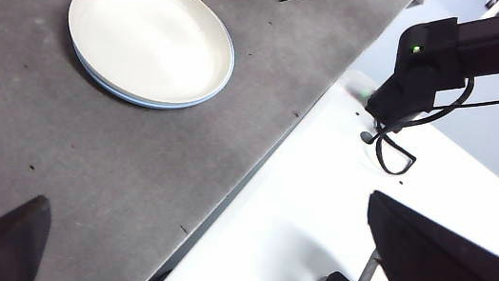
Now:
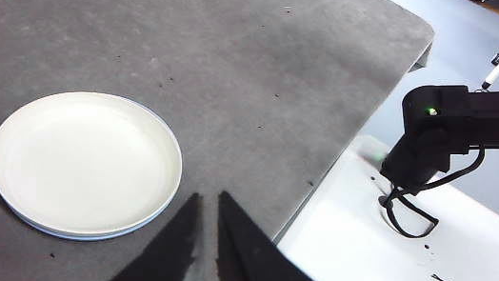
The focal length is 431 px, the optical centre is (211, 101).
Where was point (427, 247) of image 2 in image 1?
[401, 183]
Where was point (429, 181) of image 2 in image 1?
[411, 119]
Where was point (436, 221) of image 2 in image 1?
[414, 159]
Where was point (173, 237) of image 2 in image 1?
on the gripper
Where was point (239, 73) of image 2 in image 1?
out of view
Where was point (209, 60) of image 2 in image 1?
out of view
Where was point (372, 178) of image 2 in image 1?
[357, 114]
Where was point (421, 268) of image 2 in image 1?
hidden
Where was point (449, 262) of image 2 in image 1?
[420, 198]
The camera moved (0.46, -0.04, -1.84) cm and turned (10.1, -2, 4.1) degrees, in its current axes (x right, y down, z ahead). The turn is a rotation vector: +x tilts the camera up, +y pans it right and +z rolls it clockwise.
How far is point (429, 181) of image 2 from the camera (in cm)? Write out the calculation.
Match in image 1: (411, 119)
Lens distortion: small
Without the rotation = (411, 119) rotated by (-10.1, 2, -4.1) degrees = (438, 182)
Disparity in x = 438 - 429 = 9 px, too small to triangulate
Depth by eye ~ 57.7 cm
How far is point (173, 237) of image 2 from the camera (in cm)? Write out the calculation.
Match in image 1: it moves with the camera, so can't triangulate
Depth by eye ~ 9.5 cm
